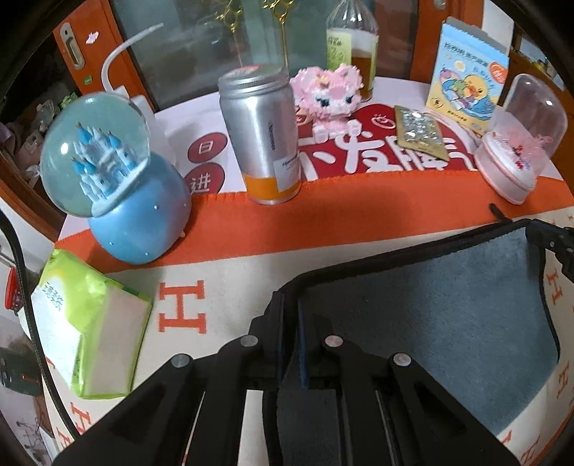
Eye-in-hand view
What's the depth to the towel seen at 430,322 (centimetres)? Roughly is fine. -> Depth: 12 centimetres.
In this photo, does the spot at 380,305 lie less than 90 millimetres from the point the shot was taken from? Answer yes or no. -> no
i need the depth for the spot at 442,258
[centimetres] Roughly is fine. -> Looks like 14 centimetres.
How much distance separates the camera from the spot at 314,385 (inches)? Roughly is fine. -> Approximately 3 inches.
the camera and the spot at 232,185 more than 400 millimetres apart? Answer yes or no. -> no
